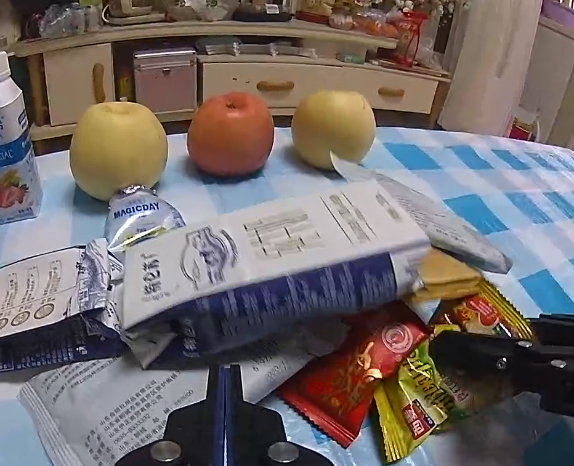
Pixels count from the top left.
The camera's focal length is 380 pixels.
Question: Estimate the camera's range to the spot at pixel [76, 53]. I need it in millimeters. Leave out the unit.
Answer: 1013

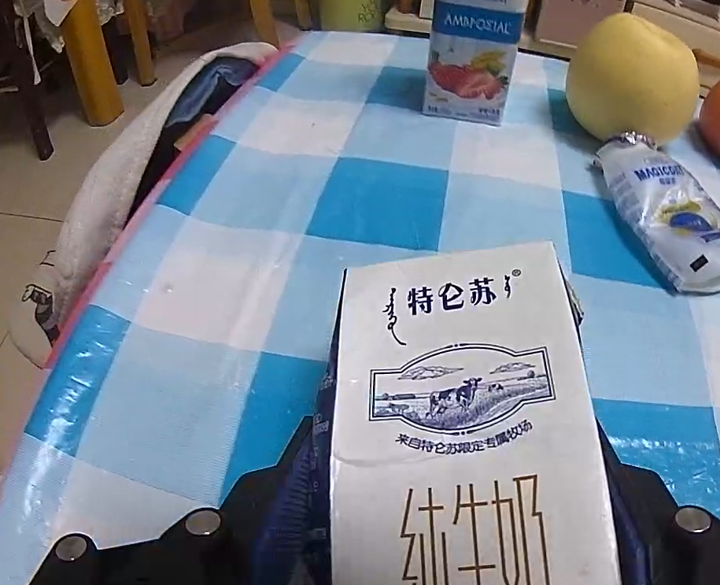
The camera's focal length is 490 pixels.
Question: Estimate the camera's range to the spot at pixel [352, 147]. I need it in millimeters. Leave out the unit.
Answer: 238

